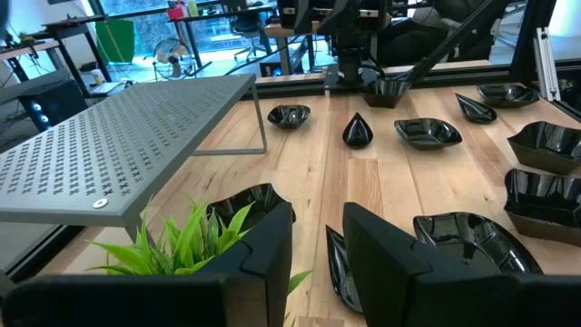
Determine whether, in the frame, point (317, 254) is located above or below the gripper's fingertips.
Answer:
below
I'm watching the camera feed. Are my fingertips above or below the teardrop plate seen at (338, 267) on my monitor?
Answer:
above
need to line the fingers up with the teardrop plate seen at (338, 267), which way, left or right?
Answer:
right
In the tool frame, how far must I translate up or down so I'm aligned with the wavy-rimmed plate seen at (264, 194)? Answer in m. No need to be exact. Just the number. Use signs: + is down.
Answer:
0.10
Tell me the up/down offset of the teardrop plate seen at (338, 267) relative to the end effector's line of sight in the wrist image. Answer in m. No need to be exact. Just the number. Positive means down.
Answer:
0.13
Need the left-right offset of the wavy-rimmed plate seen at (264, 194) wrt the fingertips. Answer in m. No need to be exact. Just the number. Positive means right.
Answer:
-0.04
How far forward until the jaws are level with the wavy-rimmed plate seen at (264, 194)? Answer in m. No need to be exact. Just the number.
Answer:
0.22
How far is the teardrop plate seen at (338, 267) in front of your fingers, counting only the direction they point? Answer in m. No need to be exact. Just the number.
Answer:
0.13
